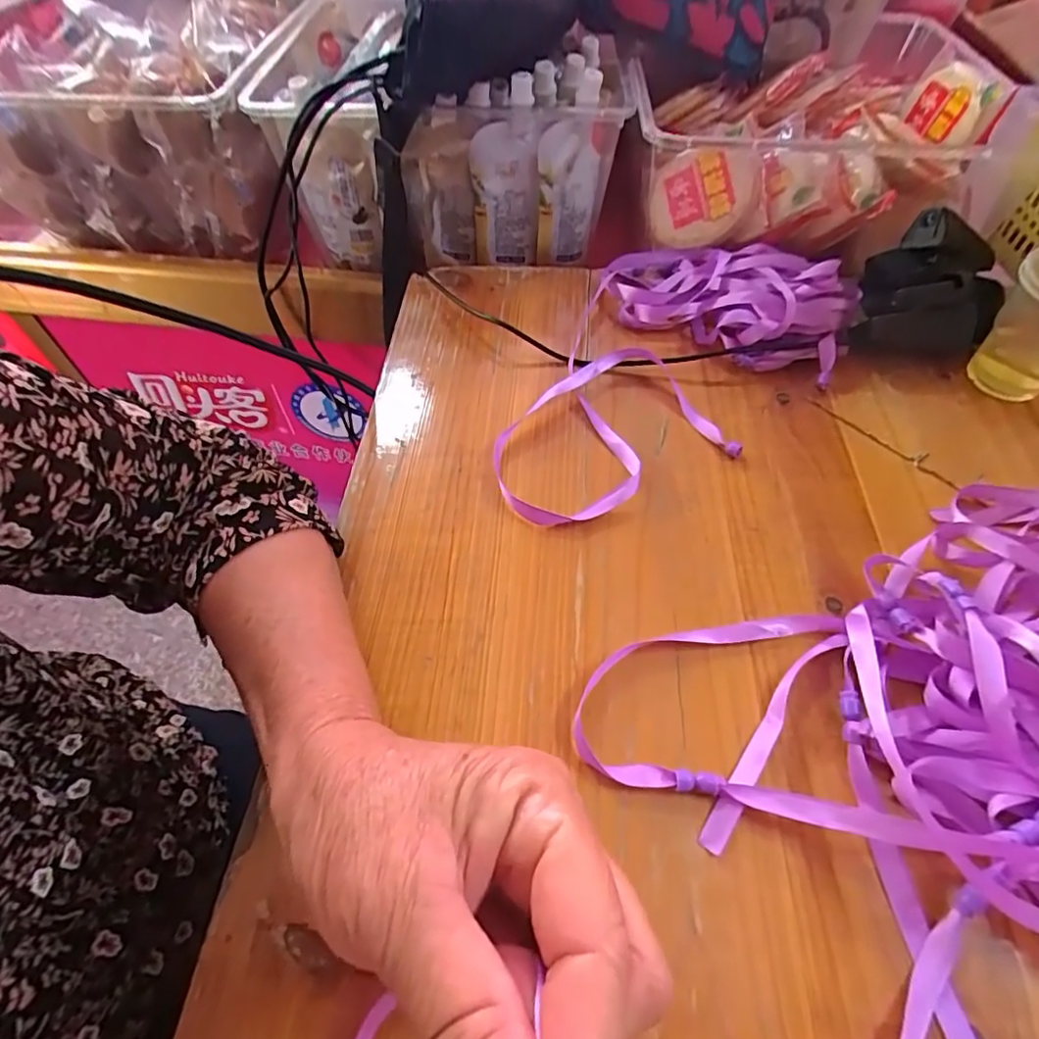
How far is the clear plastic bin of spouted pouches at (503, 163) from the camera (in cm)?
50.2
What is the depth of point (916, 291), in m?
0.383
